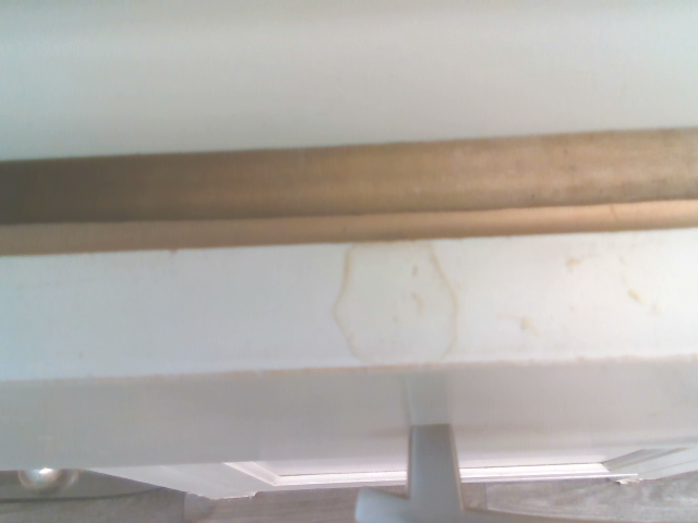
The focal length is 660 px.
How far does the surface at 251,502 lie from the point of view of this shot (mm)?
That's 894 millimetres.
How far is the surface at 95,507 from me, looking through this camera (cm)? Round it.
The depth is 90 centimetres.
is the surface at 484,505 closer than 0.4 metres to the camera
nope
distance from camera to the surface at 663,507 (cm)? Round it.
Close to 89 centimetres.
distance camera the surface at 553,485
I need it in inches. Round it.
36 inches.
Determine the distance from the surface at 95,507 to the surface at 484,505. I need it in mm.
My estimate is 523 millimetres.
